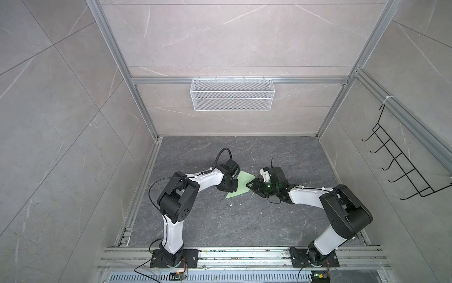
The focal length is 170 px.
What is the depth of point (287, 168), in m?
1.06
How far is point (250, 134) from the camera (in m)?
1.27
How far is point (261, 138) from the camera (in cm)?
122.4
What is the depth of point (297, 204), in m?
0.91
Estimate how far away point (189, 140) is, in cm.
120.8
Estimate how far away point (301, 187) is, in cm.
67.0
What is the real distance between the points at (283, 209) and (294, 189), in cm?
27.2
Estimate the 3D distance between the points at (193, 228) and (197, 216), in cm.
6.0
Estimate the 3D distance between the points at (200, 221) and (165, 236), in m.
0.27
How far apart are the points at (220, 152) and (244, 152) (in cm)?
37.3
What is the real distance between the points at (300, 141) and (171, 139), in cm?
91.5
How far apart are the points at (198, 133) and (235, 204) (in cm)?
60.4
